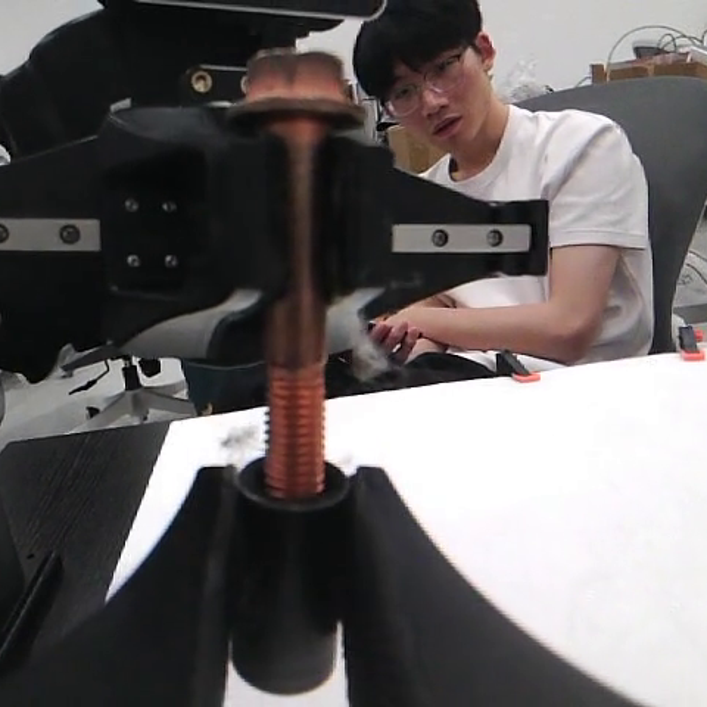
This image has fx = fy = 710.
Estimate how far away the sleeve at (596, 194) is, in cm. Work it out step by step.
Real size ≈ 16.1 cm
Endpoints: (596, 118), (596, 243)
Size in pixels = 243 - 118 = 125 px
Depth = focal length · real size / size in pixels = 710 · 16.1 / 125 = 91.4 cm
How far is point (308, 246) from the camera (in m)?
0.099
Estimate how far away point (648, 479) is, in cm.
48.6
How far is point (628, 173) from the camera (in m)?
0.901
